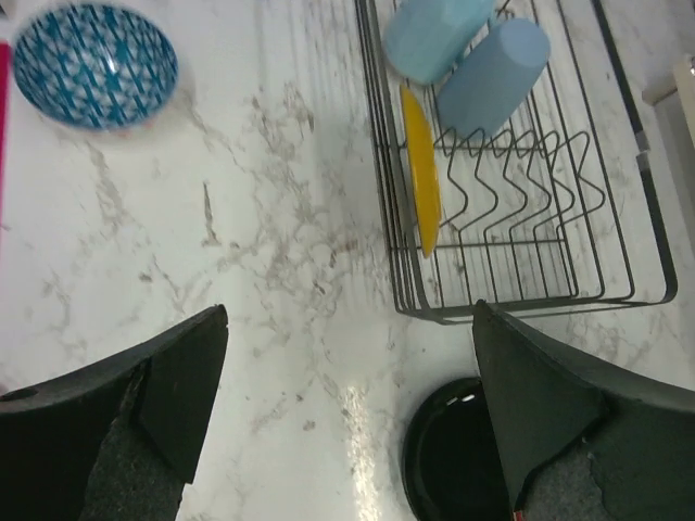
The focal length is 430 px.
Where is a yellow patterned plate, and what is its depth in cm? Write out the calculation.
Pixel: (420, 179)
Edge pixels: (412, 93), (434, 247)
Apparent size = sqrt((434 - 412)^2 + (247 - 93)^2) = 156 px
True size: about 12.1 cm
Depth = focal length * true size / apparent size = 430 * 12.1 / 156 = 33.4 cm
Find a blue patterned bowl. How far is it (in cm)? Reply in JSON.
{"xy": [93, 65], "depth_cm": 37.0}
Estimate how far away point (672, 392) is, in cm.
7.3
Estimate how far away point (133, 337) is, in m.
0.348
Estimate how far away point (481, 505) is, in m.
0.386
